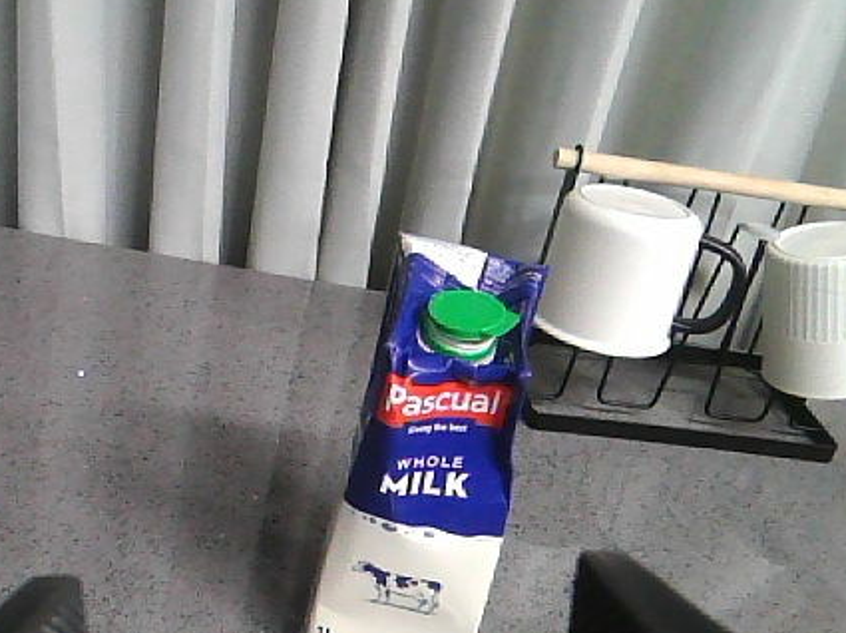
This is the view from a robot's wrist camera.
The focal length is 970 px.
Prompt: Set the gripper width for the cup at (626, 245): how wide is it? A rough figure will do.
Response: About 13 cm across.

